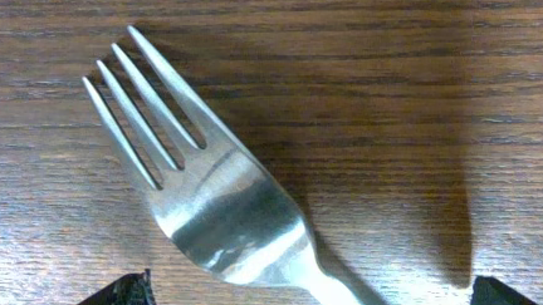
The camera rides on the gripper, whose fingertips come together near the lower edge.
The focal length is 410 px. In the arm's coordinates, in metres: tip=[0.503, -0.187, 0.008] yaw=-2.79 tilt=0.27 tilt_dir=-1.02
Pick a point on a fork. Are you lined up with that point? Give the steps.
Fork: pixel (228, 215)
Going straight down, the gripper lands at: (308, 277)
Gap right in the image ≈ -0.019 m
Gap up in the image ≈ 0.018 m
Image right, in the arm's axes = (cos(yaw), sin(yaw)) = (cos(-2.79), sin(-2.79)) = (-0.939, -0.344)
Image up, in the arm's axes = (-sin(yaw), cos(yaw)) = (0.344, -0.939)
Move = gap right × image right + gap up × image up = -0.019 × (-0.939, -0.344) + 0.018 × (0.344, -0.939) = (0.024, -0.010) m
Goal = tip + move = (0.503, -0.187) + (0.024, -0.010) = (0.527, -0.197) m
Distance to move = √(0.024² + (-0.010)²) = 0.026 m
Lined up (within 0.02 m)? 0.026 ≥ 0.02, so no
